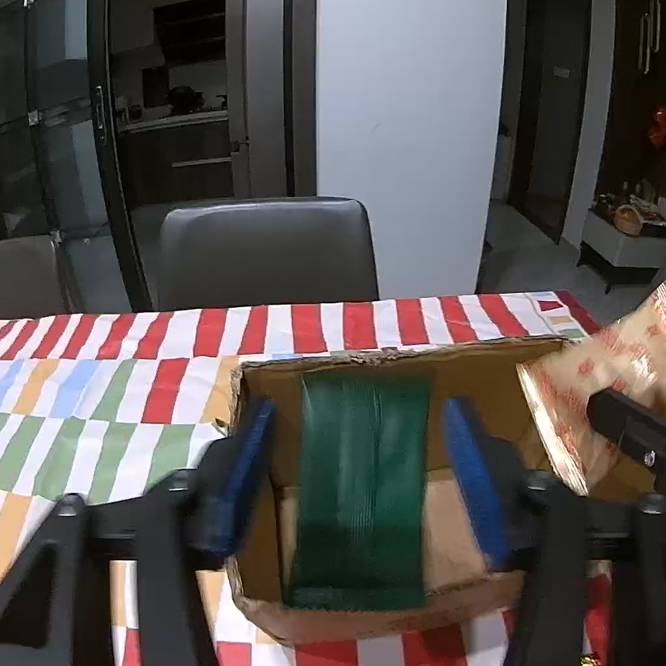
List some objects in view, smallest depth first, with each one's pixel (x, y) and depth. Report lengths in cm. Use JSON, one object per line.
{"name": "cardboard box", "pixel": [459, 587], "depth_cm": 13.1}
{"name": "gray leather chair", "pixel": [304, 249], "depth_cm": 66.9}

